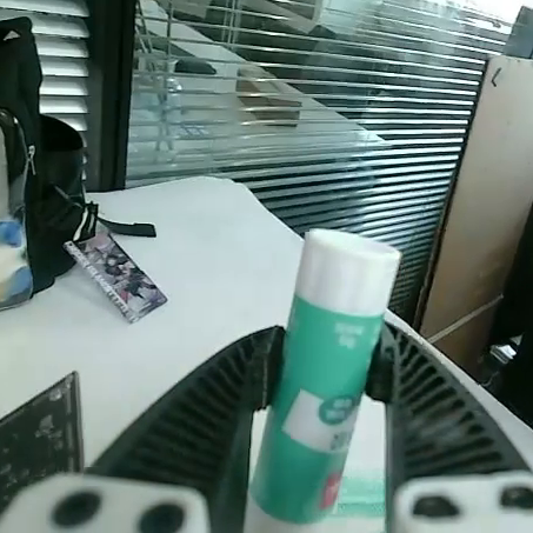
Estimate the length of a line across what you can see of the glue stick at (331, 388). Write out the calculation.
True size ≈ 2.0 cm
Endpoints: (278, 376), (362, 395)
Apparent size = √((362 - 278)² + (395 - 376)²) = 86 px
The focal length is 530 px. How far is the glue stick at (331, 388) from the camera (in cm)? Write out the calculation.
Depth = focal length · true size / apparent size = 530 · 2.0 / 86 = 12.3 cm
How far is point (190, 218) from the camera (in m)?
0.695
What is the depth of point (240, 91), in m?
0.793
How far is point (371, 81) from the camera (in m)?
0.966
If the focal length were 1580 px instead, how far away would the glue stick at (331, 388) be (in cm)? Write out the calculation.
Depth = focal length · true size / apparent size = 1580 · 2.0 / 86 = 36.7 cm
